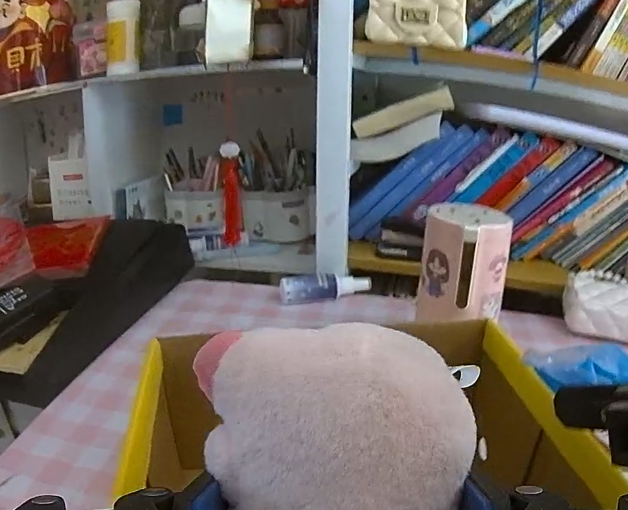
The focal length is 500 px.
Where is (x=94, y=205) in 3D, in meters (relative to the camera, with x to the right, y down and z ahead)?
(-0.380, -0.099, 0.816)

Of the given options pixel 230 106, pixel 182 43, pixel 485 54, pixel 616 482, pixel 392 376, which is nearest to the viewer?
pixel 392 376

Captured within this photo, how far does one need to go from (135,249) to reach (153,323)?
137 millimetres

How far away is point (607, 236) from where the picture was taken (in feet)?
2.135

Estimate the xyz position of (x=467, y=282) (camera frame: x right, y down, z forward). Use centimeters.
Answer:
(13.5, 2.2, 42.7)

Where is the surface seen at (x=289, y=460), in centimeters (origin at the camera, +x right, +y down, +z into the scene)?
(-0.6, 4.5, 10.5)

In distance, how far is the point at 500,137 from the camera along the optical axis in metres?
0.653

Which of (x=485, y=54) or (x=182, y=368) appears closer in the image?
(x=182, y=368)

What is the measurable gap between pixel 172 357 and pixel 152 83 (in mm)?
752

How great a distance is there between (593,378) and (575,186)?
0.554 metres

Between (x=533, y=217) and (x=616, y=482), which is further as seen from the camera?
(x=533, y=217)

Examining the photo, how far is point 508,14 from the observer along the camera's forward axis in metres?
0.575

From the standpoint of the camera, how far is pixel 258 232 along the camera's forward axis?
0.854 metres

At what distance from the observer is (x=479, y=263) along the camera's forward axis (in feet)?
1.383

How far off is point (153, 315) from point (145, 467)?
40.2 centimetres

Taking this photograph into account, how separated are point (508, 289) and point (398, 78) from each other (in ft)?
1.208

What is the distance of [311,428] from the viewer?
106mm

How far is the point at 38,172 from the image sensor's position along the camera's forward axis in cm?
97.4

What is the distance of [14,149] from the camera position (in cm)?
101.7

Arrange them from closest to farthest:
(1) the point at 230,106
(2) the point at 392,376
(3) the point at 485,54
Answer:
(2) the point at 392,376 < (3) the point at 485,54 < (1) the point at 230,106

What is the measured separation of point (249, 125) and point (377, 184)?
335 millimetres

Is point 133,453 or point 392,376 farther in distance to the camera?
point 133,453

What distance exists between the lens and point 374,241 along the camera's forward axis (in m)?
0.734
